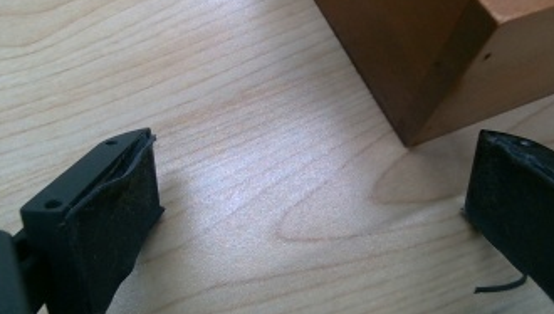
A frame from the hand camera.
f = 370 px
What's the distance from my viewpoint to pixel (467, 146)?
10.9 cm
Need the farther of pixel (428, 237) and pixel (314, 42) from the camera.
pixel (314, 42)
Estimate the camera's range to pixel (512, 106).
11.1 cm
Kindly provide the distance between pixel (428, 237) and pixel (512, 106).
5.0 cm
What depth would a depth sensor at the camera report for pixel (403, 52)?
9.2 cm
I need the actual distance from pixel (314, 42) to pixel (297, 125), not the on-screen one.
3.3 cm
